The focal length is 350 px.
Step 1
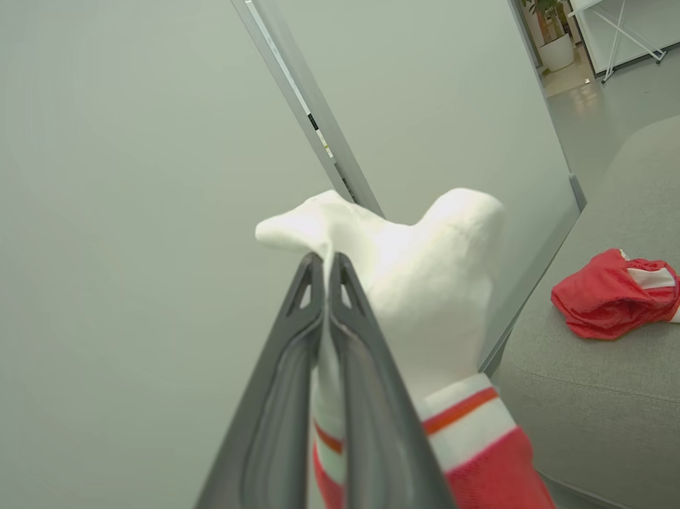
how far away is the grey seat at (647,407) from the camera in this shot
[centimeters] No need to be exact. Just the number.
44
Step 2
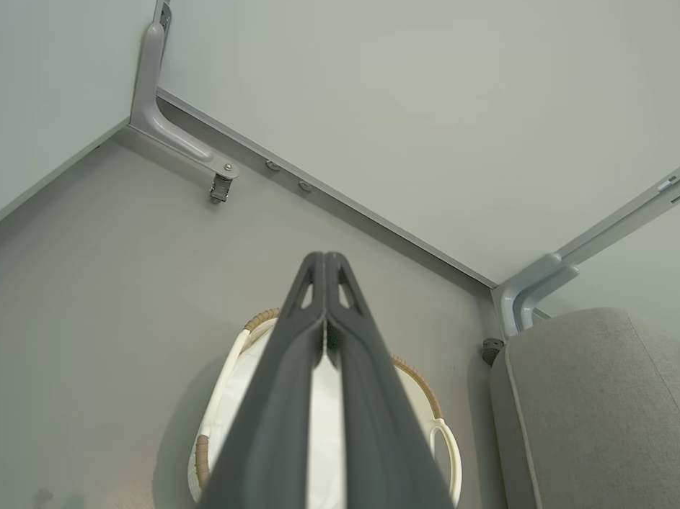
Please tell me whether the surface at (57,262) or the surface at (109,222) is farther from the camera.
surface at (109,222)
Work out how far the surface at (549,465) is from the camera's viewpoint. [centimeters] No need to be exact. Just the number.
54
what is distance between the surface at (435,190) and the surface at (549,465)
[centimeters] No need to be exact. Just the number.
56
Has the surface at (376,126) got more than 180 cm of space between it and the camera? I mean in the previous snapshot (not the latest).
no
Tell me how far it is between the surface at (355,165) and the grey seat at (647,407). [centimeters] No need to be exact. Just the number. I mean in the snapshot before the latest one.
62
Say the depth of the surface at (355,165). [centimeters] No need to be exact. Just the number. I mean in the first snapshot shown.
77
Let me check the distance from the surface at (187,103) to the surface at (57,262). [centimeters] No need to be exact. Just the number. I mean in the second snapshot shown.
43
